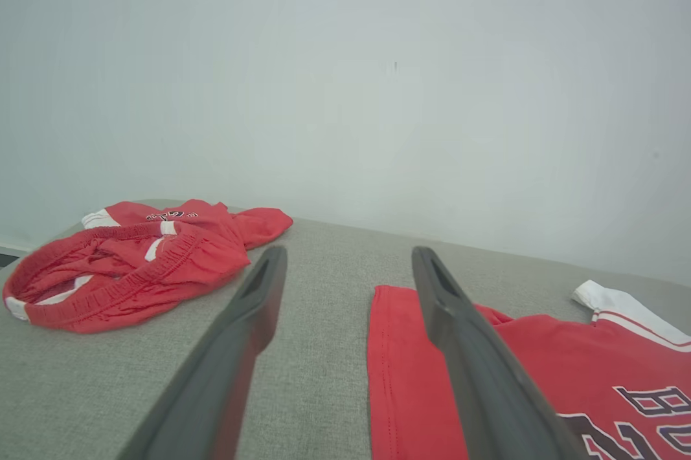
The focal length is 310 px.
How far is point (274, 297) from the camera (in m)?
0.090
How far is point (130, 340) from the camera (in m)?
0.239
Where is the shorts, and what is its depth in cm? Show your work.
Location: (131, 265)
Edge pixels: (12, 313), (254, 208)
Size in pixels = √((254 − 12)² + (313 − 208)²) = 264 px
Physical size ≈ 26.0 cm
Depth = focal length × physical size ÷ size in pixels = 310 × 26.0 ÷ 264 = 30.5 cm
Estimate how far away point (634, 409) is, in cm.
25.4
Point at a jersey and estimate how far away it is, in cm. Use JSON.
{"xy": [571, 362], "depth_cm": 28.6}
